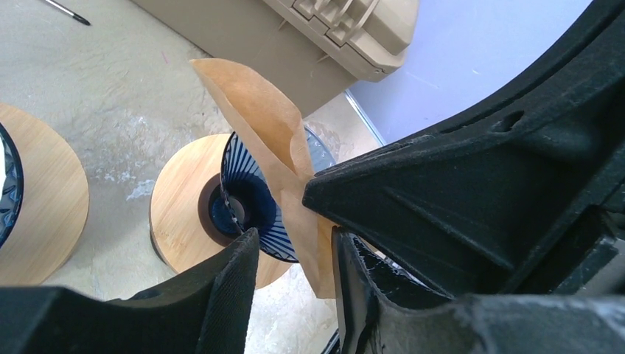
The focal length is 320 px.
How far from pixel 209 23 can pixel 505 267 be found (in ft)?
1.257

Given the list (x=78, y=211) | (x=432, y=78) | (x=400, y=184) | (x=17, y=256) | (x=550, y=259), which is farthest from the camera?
(x=432, y=78)

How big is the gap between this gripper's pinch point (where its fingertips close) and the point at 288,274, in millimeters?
268

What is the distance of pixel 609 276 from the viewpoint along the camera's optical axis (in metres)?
0.076

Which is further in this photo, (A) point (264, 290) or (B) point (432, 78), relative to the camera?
(B) point (432, 78)

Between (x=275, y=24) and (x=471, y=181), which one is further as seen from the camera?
(x=275, y=24)

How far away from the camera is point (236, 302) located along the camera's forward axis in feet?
0.306

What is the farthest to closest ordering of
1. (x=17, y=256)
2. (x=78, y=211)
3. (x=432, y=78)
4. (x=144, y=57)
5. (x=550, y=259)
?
(x=432, y=78) → (x=144, y=57) → (x=78, y=211) → (x=17, y=256) → (x=550, y=259)

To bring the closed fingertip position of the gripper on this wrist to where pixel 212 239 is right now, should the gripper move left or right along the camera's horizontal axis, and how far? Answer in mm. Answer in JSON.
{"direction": "left", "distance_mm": 65}

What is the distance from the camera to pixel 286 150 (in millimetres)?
134

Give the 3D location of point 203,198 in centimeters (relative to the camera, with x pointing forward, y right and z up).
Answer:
(22.4, -8.1, -1.3)

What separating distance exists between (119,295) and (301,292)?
199 millimetres

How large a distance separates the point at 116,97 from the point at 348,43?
25.4 cm

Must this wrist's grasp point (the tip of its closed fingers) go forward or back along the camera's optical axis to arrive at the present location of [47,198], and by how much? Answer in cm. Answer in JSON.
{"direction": "forward", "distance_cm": 2.7}

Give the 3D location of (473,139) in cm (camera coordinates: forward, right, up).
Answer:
(9.0, 4.5, 1.1)

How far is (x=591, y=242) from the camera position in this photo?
7.5cm

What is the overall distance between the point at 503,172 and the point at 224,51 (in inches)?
15.17

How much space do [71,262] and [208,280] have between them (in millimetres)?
284

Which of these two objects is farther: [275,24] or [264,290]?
[264,290]

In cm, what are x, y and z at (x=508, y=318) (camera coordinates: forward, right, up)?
(3.2, 2.0, -1.4)

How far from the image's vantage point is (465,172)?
9.6 centimetres

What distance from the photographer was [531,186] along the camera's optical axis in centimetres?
8.9

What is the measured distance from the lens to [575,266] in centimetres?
7.8

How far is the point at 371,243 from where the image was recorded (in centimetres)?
12.1

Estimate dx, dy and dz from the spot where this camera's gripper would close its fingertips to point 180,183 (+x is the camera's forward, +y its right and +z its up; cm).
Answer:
(7.0, -8.7, 2.2)

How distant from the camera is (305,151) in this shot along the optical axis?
0.136m

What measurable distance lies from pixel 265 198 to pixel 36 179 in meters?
0.141
